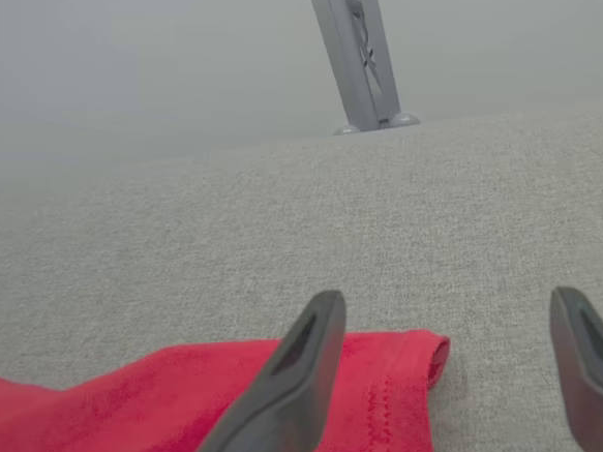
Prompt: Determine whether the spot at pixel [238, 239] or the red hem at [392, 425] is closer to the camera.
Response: Closer: the red hem at [392, 425]

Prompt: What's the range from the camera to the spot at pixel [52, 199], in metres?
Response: 0.386 m from the camera.

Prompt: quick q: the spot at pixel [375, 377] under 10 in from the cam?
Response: Yes

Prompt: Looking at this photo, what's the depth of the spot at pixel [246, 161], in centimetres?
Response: The spot at pixel [246, 161] sits about 36.1 cm away.

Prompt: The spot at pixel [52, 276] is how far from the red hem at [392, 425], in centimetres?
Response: Looks like 21.0 cm.

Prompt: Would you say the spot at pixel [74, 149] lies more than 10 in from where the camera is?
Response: Yes

